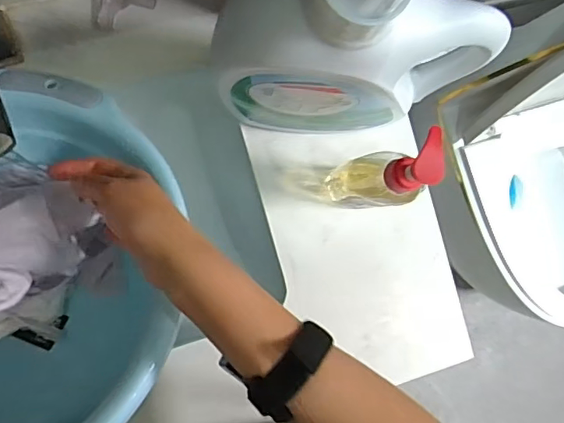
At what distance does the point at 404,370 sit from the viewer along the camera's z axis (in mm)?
564

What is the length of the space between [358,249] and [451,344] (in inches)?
5.97

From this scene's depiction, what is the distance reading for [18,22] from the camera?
0.519 m

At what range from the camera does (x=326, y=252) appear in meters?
0.561

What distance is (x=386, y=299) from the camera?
570mm

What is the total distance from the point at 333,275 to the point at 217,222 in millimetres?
177

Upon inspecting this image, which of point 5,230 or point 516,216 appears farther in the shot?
point 516,216

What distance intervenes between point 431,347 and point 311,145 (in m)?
0.263

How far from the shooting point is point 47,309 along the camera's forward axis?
521 mm

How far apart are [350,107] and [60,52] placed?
0.304 metres

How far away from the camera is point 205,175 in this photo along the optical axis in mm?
661

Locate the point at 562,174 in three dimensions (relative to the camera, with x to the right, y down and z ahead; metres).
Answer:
(0.652, -0.085, 1.182)

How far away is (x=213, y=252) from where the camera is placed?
0.322 metres

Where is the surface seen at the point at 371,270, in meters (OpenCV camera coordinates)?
(0.101, 0.067, 0.569)

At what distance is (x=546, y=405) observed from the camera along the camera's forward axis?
1.729 m

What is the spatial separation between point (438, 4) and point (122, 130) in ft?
0.964

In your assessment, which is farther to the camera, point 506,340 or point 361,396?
point 506,340

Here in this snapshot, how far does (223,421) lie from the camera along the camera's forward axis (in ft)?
1.733

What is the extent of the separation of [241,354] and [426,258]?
315 mm

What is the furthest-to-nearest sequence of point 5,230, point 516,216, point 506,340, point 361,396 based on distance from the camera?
point 506,340 > point 516,216 > point 5,230 > point 361,396

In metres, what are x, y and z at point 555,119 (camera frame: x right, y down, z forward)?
(0.584, -0.194, 1.090)

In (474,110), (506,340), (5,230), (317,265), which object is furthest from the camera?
(506,340)

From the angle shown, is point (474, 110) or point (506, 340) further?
point (506, 340)
